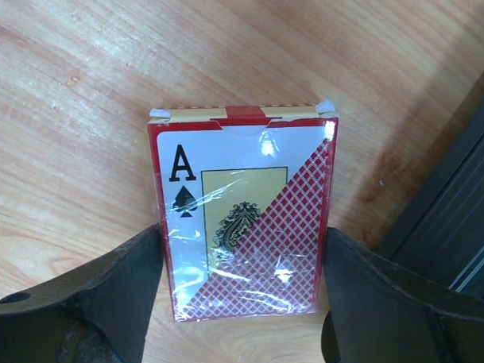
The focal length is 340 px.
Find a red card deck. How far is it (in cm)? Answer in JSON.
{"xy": [242, 158], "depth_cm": 11.7}
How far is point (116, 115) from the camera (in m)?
0.131
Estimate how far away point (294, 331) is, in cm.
18.9
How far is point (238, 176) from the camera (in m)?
0.120
